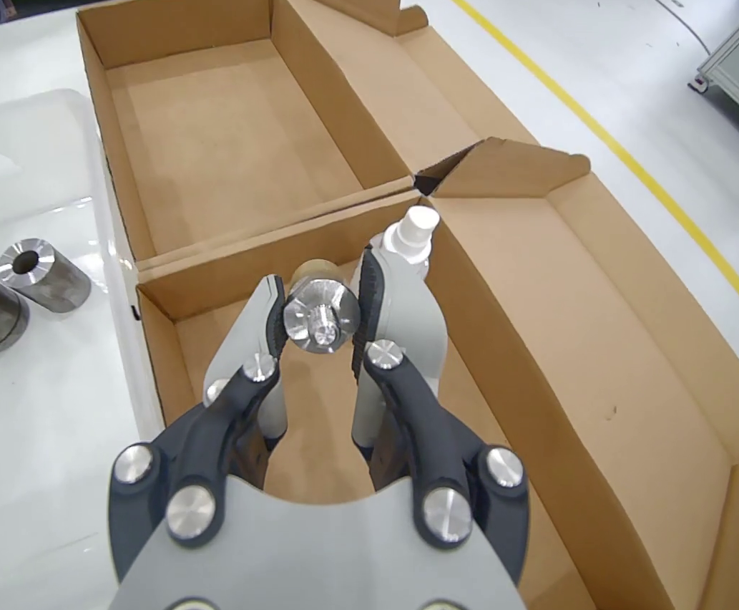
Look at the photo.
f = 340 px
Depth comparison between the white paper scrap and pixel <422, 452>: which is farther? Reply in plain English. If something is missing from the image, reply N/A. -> N/A
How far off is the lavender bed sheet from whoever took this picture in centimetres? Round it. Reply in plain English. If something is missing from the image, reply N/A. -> N/A
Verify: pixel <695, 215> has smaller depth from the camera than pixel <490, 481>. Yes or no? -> No
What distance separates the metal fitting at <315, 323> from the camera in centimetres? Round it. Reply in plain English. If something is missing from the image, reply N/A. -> Roughly 11cm.
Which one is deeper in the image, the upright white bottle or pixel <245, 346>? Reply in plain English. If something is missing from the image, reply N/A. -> The upright white bottle is the more distant one.
